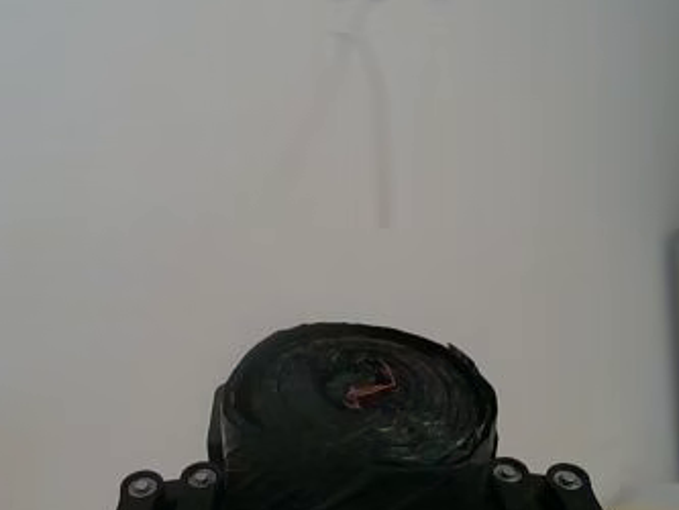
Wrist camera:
Along the viewing direction, how far away is pixel [671, 88]?
Answer:
82cm
What's the depth of pixel [145, 39] in this frame?
Answer:
35cm
For this photo, is pixel [465, 229] or pixel [439, 474] closer to the camera?
Answer:
Pixel [439, 474]
distance from camera to pixel [202, 304]?
Answer:
37cm
How far away does pixel [117, 131] sit from the point where this was shot?
Answer:
34cm
Tell me the distance from the viewpoint to pixel [398, 123].
Answer:
48cm
